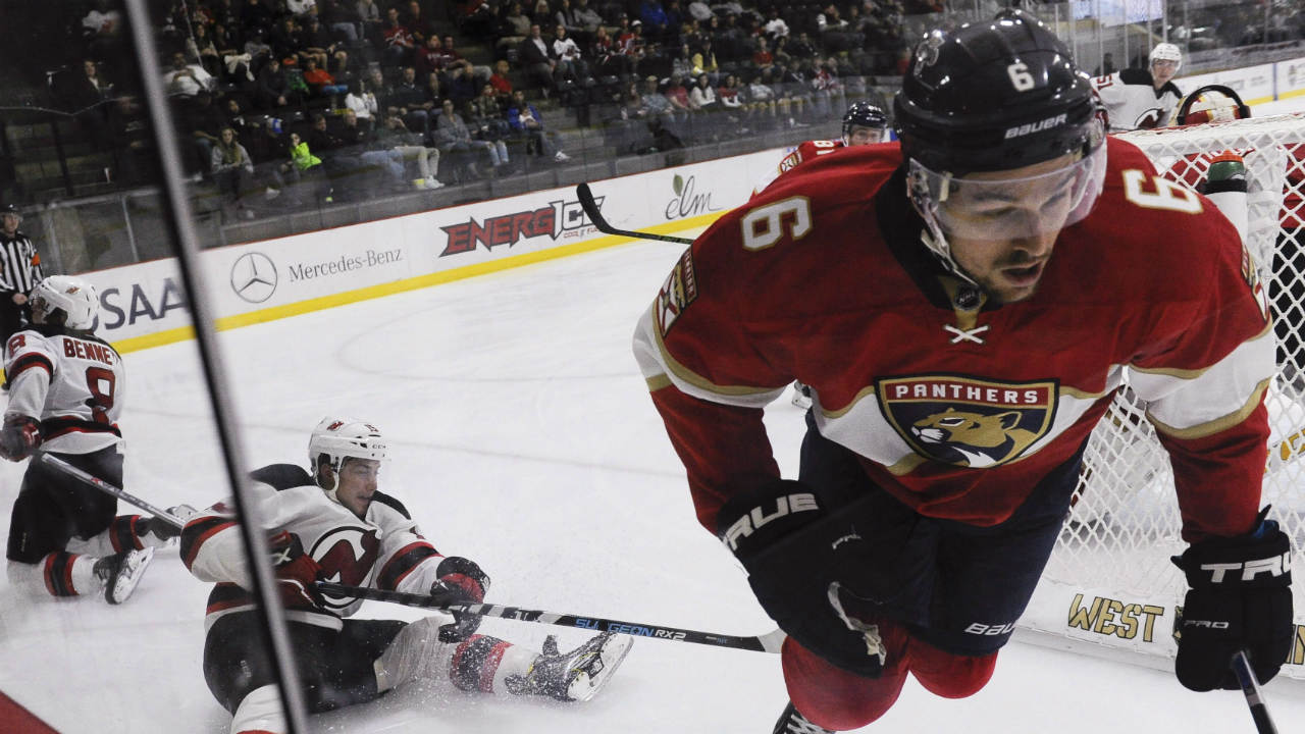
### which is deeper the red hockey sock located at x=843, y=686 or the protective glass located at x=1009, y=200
the red hockey sock

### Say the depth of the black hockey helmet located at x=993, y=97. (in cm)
181.1 cm

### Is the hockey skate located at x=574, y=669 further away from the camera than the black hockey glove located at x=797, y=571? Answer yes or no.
yes

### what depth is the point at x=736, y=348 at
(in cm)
204.9 cm

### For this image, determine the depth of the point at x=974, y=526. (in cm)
231.4 cm

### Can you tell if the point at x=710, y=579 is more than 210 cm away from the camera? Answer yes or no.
yes

